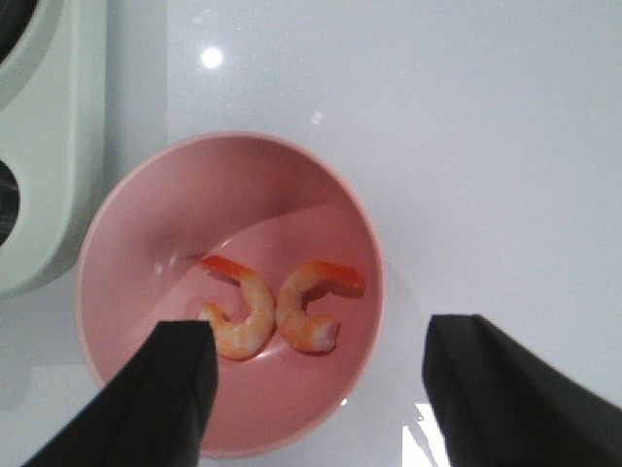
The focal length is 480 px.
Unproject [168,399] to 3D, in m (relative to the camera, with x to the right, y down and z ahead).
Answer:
(-0.023, 0.029, 0.079)

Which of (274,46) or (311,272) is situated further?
(274,46)

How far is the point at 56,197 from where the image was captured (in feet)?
0.704

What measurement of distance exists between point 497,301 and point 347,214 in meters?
0.097

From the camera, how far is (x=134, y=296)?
0.759 feet

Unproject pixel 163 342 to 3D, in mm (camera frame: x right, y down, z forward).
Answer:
(-28, 23, 94)

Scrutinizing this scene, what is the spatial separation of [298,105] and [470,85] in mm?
95

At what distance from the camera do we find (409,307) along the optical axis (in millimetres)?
250

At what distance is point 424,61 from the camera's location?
26.7cm

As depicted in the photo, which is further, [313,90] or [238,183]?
[313,90]

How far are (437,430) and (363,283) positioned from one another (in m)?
0.088

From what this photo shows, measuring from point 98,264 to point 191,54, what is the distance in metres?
0.137

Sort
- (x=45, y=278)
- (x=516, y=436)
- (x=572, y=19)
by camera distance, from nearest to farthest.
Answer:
1. (x=516, y=436)
2. (x=45, y=278)
3. (x=572, y=19)

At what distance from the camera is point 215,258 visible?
25.2 cm

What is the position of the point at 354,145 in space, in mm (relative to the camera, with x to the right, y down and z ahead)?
(25, -42, 264)

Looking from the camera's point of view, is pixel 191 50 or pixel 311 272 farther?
pixel 191 50

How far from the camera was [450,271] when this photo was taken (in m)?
0.251

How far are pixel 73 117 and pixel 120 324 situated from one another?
0.098 m

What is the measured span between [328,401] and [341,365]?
0.062ft

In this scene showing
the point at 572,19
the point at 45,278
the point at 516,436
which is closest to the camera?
the point at 516,436

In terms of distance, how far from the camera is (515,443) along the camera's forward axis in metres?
0.071

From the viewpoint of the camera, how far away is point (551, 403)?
7.0 cm

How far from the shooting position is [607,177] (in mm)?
249
